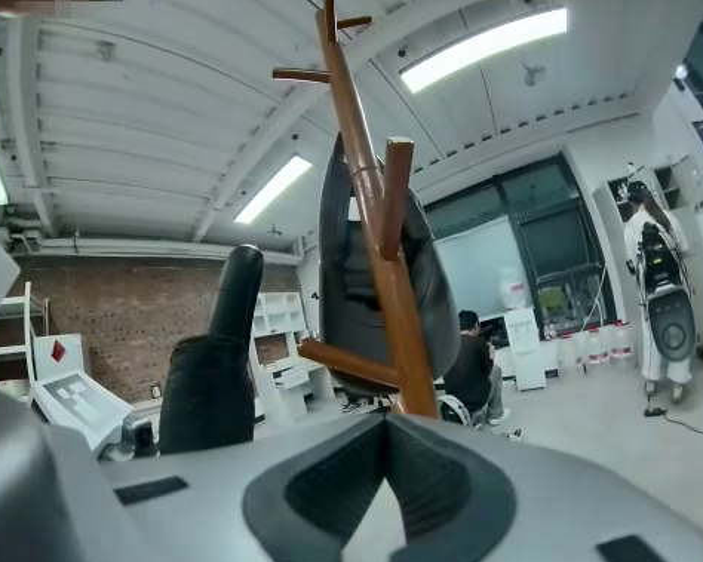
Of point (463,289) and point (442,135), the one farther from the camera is point (463,289).
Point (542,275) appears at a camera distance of 1.84 m.
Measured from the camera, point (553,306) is 1.75 m away.
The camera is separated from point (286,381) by 2.28 m.
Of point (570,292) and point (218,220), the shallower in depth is point (570,292).
